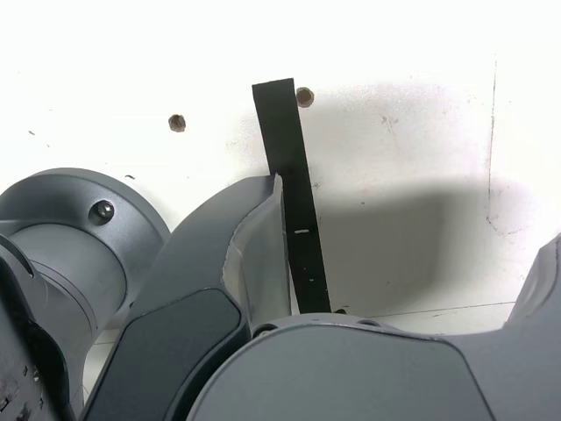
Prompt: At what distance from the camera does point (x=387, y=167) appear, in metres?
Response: 0.176 m

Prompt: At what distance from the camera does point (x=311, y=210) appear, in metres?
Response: 0.188 m

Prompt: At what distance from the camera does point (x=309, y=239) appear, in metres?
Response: 0.196 m

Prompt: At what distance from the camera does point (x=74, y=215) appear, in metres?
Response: 0.174 m

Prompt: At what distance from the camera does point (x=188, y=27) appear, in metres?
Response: 0.152 m

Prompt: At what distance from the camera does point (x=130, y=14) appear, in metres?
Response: 0.151 m

